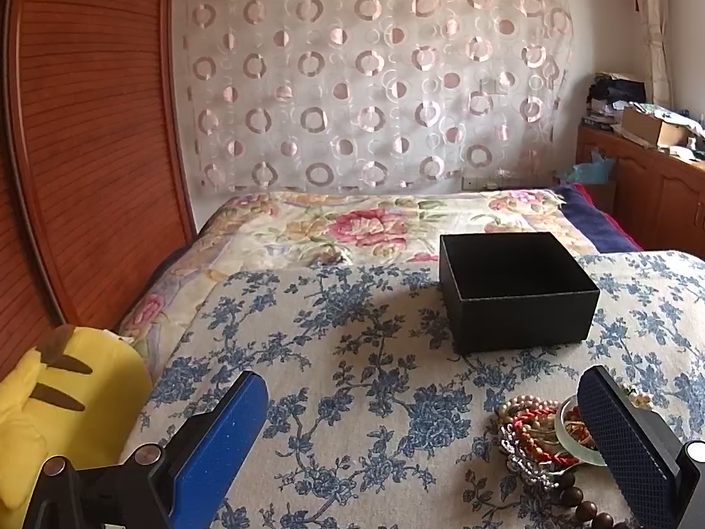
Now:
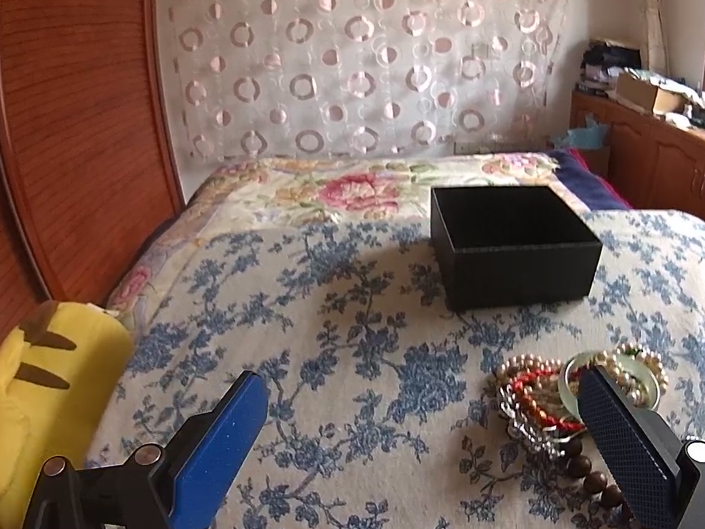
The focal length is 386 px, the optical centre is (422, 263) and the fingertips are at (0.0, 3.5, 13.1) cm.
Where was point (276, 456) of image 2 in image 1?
[296, 484]
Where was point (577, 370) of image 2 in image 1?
[572, 409]
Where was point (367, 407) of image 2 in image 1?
[380, 442]
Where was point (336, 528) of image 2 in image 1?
out of view
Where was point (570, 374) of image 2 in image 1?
[566, 413]
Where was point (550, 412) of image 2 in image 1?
[546, 449]
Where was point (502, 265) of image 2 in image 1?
[505, 313]
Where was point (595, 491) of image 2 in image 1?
[586, 518]
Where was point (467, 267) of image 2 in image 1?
[473, 313]
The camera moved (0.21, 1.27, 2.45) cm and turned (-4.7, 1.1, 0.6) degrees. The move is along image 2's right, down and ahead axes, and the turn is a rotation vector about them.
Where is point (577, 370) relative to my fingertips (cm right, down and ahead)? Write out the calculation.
Match in image 1: (572, 409)
Lens distortion: too large to triangulate
Depth by eye: about 23.4 cm
Right of the camera: about 10.2 cm
Down from the camera: about 7.1 cm
From the fingertips = (right, down, depth) - fingertips = (10.2, 7.1, 23.4) - (0.0, 3.5, 13.1) = (10.2, 3.6, 10.3) cm
Would closing now pinch that exact spot? no
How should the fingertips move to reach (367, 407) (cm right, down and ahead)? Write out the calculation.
Match in image 1: (380, 442)
Lens distortion: too large to triangulate
Depth by eye: about 23.1 cm
Right of the camera: about -3.5 cm
Down from the camera: about 9.1 cm
From the fingertips = (right, down, depth) - fingertips = (-3.5, 9.1, 23.1) - (0.0, 3.5, 13.1) = (-3.5, 5.6, 10.0) cm
Would closing now pinch that exact spot? no
